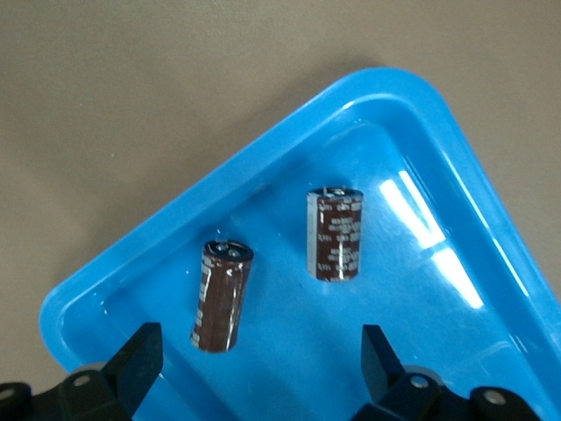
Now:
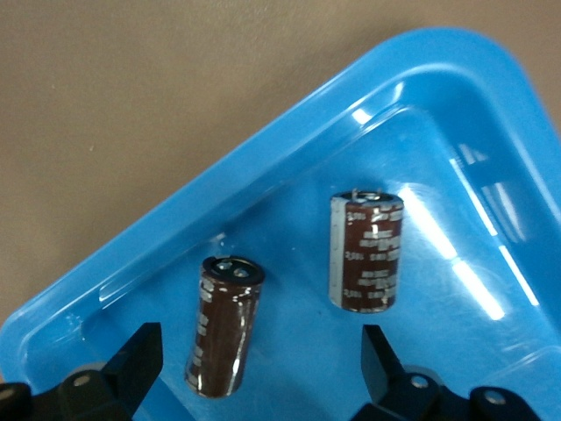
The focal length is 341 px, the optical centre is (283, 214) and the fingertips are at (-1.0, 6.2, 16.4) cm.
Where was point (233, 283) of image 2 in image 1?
[228, 261]
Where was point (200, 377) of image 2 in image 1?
[201, 335]
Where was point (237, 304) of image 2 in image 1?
[230, 277]
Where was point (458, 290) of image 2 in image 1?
[411, 266]
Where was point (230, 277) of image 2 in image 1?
[226, 256]
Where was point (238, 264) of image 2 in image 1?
[232, 246]
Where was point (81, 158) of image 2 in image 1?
[104, 162]
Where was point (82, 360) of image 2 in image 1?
[105, 330]
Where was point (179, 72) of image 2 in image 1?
[185, 93]
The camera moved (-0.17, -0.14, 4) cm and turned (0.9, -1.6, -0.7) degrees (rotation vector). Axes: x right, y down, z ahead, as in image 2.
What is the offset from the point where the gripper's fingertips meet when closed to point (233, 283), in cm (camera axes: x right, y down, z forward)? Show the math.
Match in image 1: (228, 261)
Lens distortion: small
Without the rotation = (228, 261) rotated by (-0.9, 1.6, 0.7) degrees = (237, 266)
Shift in y = 266 - 283 = -17 px
Pixels from centre = 266 - 214 = 52 px
Depth = (focal length * move down - pixels from centre * move ahead) / shift = (341 * (-0.14) - 52 * 4) / (-17) = (-47.74 - 208) / (-17) = -255.74 / (-17) = 15.0 cm
Right of the camera = (x - centre x) * depth / focal length = (233 - 283) * 15.0 / 341 = -2.2 cm
Down from the camera = (y - centre y) * depth / focal length = (283 - 214) * 15.0 / 341 = 3.0 cm
From the fingertips = (right, down, depth) - fingertips = (-2.2, 3.0, 15.0) - (-1.0, 6.2, 16.4) = (-1.2, -3.2, -1.4) cm
Would the fingertips close on that exact spot? no
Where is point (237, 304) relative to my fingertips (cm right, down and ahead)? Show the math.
Match in image 1: (230, 277)
Lens distortion: small
Without the rotation = (230, 277) rotated by (-0.9, 1.6, 0.7) degrees = (239, 282)
Shift in y = 282 - 304 = -22 px
Pixels from centre = 282 - 214 = 68 px
Depth = (focal length * move down - pixels from centre * move ahead) / shift = (341 * (-0.14) - 68 * 4) / (-22) = (-47.74 - 272) / (-22) = -319.74 / (-22) = 14.5 cm
Right of the camera = (x - centre x) * depth / focal length = (237 - 283) * 14.5 / 341 = -2.0 cm
Down from the camera = (y - centre y) * depth / focal length = (304 - 214) * 14.5 / 341 = 3.8 cm
From the fingertips = (right, down, depth) - fingertips = (-2.0, 3.8, 14.5) - (-1.0, 6.2, 16.4) = (-1.0, -2.4, -1.9) cm
Would the fingertips close on that exact spot? no
